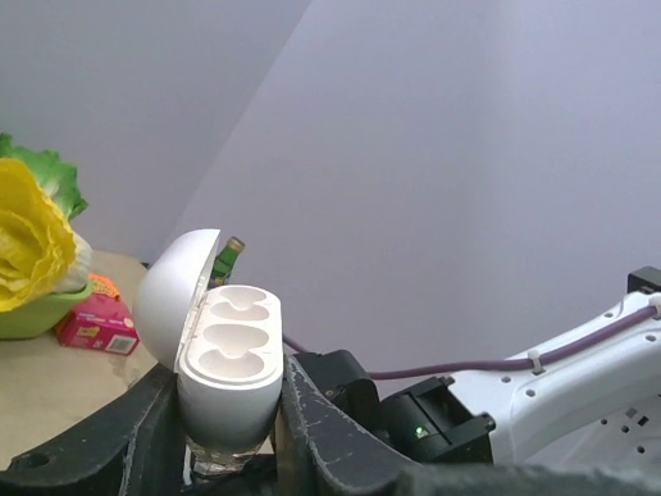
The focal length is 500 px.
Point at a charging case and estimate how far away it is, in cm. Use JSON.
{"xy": [218, 337], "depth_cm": 12.2}
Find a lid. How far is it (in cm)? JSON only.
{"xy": [172, 286], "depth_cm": 10.9}
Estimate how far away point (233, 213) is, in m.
0.980
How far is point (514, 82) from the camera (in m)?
0.735
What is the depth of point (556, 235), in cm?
69.4
